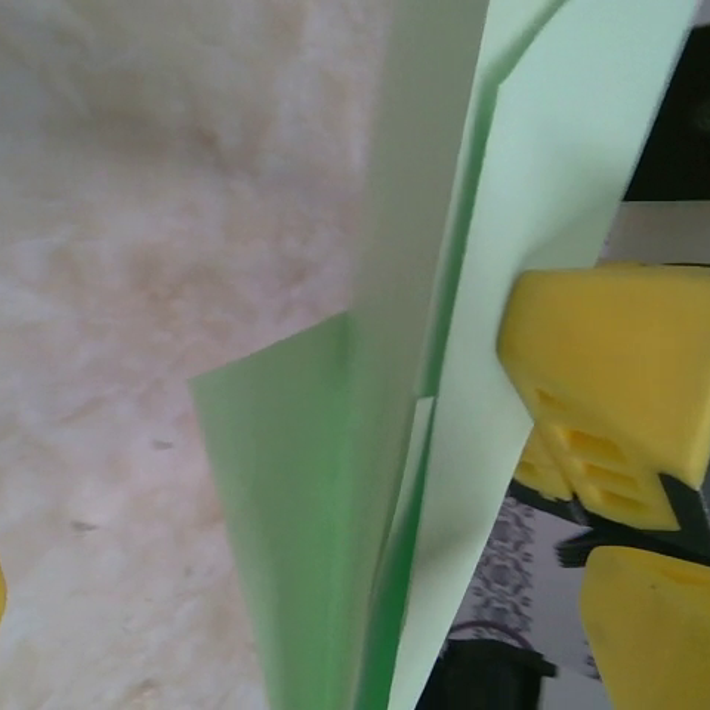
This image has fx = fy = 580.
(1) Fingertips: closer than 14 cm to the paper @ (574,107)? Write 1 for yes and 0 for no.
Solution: 1
